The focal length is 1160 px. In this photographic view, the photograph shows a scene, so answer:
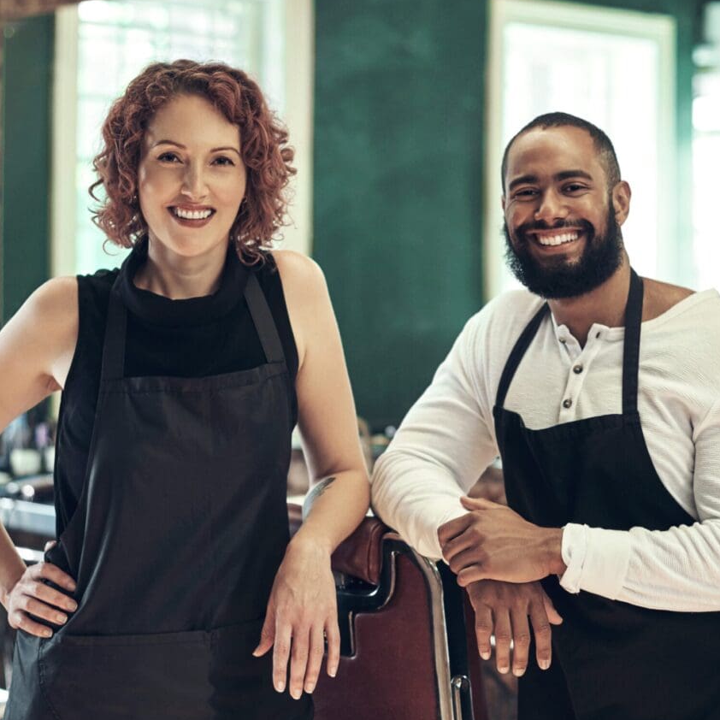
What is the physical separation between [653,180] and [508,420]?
1.54 meters

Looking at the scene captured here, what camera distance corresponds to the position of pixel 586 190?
1.73m

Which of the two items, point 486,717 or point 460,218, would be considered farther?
point 460,218

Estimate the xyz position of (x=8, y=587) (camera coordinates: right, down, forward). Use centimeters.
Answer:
(-54, 35, 181)

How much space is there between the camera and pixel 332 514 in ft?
5.46

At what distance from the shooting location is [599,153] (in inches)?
68.3

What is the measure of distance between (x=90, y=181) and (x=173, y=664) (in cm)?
281

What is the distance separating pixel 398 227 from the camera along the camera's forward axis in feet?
11.4

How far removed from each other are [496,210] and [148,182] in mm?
1796

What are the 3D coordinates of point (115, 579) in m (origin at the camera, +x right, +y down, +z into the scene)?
(-0.33, 0.30, 1.57)

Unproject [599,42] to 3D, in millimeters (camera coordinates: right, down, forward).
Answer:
(651, -865, 3176)

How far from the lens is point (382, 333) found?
3.49m

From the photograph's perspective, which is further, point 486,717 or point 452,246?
point 452,246

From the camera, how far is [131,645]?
1567mm

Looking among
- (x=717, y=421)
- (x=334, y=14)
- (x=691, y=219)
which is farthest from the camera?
(x=334, y=14)

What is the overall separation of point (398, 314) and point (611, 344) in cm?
180

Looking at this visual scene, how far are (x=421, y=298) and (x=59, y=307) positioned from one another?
1.85m

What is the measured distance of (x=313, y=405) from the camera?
1.72 metres

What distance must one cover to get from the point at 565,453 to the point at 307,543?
39 centimetres

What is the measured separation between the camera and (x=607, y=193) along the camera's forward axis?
175cm

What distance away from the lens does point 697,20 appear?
3029 mm

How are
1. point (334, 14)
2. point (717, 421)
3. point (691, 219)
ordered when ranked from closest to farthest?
point (717, 421) < point (691, 219) < point (334, 14)

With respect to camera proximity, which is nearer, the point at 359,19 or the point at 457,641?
the point at 457,641
